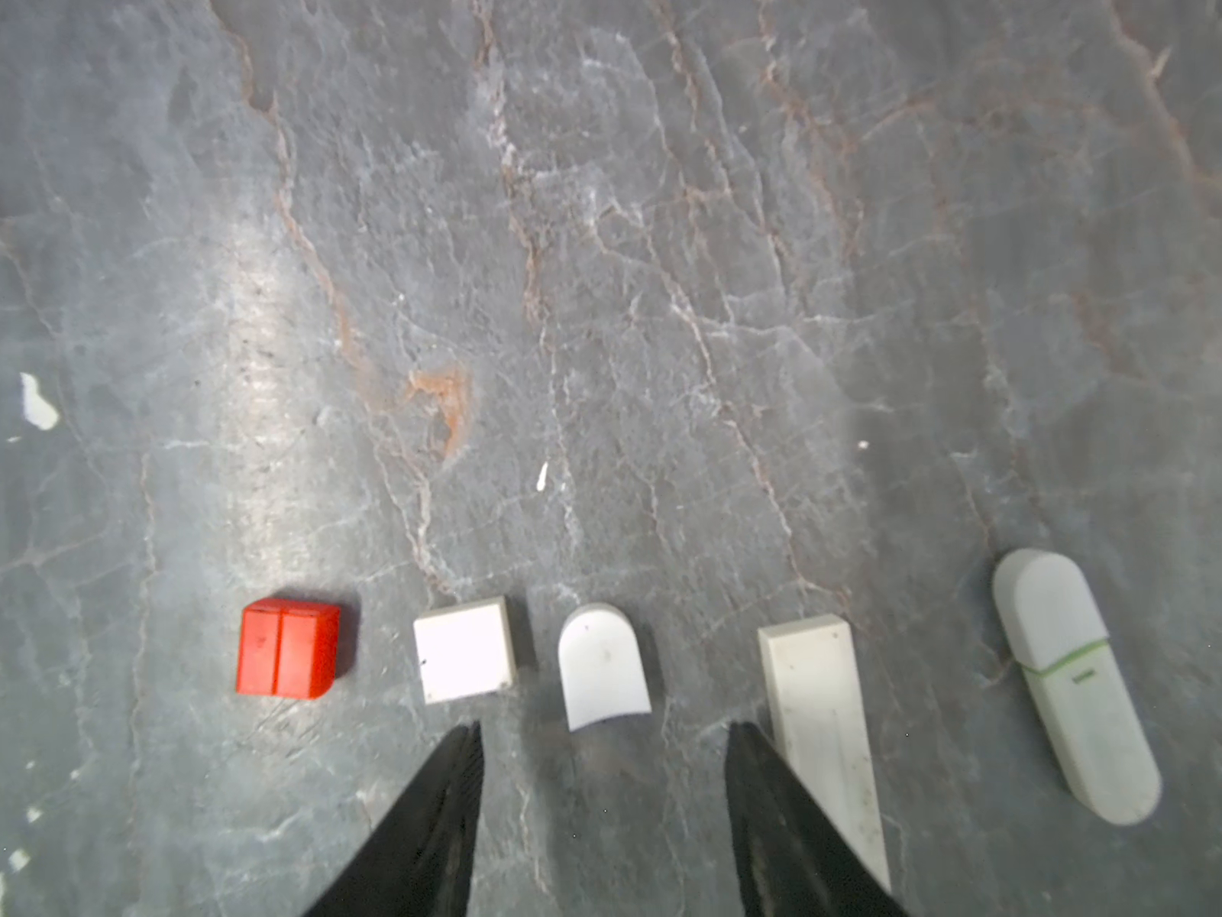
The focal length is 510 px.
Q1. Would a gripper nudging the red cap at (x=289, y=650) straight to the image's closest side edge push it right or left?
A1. Left

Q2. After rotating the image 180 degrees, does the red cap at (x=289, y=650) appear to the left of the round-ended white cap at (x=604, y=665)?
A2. No

